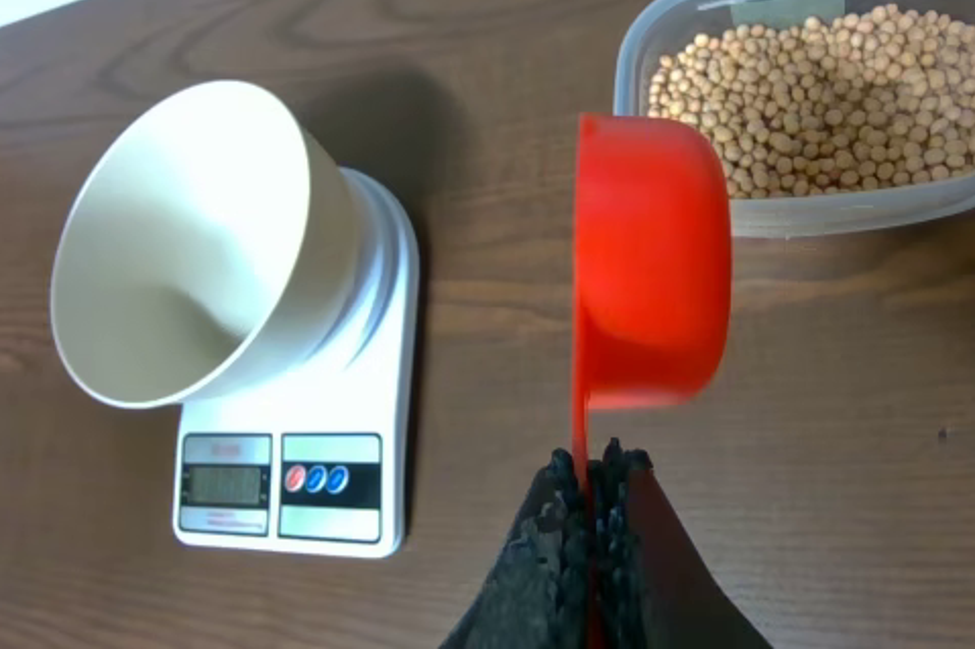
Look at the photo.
Measure how far the red plastic measuring scoop at column 650, row 314 and the white bowl at column 206, row 259 are from each other.
~0.376 m
Quick check: the white bowl at column 206, row 259 wider than 0.2 m?
no
Which is the more distant of the white scale at column 288, row 485 and the red plastic measuring scoop at column 650, row 314?
the white scale
